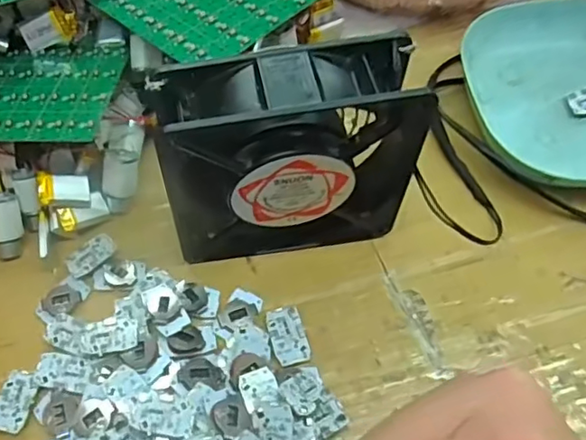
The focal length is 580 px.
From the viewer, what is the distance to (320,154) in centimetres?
26.5

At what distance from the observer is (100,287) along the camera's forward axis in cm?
31.3

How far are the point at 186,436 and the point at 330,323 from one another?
0.317ft

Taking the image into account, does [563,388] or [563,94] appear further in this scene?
[563,94]

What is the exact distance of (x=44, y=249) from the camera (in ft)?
1.01

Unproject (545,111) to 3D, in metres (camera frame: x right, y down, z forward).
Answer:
(0.157, -0.070, 0.394)

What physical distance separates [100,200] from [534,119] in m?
0.28

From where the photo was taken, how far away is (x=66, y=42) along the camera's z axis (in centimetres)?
34.6

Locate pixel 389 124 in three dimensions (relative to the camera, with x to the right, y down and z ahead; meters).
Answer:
(0.040, -0.041, 0.254)

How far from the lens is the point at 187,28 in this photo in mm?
337

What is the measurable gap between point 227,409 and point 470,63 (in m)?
0.28

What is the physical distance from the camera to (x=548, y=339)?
1.052 feet

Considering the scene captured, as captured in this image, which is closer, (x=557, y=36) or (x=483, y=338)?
(x=483, y=338)

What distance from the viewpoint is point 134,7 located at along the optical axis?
0.34 m

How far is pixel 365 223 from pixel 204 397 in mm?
127

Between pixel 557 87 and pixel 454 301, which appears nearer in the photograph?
pixel 454 301

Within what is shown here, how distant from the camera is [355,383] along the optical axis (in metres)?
0.30

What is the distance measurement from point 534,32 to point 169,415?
0.35 m

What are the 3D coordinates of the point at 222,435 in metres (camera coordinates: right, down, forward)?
(-0.033, 0.097, 0.262)

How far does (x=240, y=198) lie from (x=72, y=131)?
0.321ft

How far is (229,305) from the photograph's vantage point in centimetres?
31.3

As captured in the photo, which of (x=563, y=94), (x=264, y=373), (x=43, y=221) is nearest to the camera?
(x=264, y=373)

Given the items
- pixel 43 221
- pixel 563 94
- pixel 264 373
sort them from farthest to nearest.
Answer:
pixel 563 94 > pixel 43 221 > pixel 264 373
